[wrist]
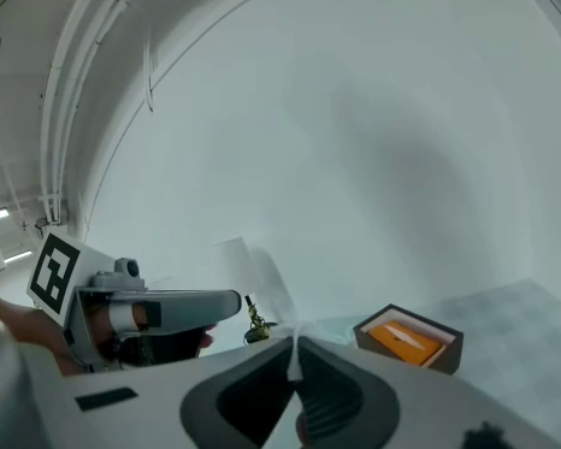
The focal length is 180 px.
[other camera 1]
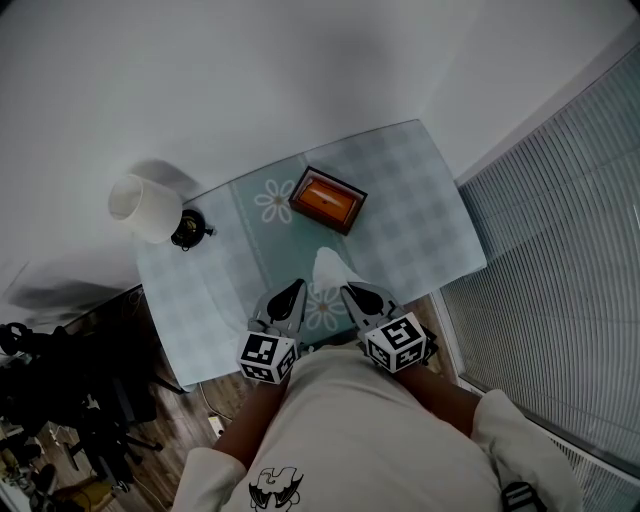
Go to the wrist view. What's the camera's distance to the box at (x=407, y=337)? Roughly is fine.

28 centimetres

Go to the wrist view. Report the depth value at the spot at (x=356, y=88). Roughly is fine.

44 centimetres

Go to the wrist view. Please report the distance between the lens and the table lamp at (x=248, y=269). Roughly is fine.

55 centimetres

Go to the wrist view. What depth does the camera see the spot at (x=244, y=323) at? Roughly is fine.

76 centimetres

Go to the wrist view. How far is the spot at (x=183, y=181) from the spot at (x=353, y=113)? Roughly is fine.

74 centimetres

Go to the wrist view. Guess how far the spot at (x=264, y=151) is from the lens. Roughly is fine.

60 centimetres

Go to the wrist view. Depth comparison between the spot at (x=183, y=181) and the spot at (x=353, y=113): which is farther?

The spot at (x=183, y=181)

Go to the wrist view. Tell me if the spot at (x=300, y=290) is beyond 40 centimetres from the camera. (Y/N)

Y

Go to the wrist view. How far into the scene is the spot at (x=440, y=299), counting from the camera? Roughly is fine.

40 centimetres

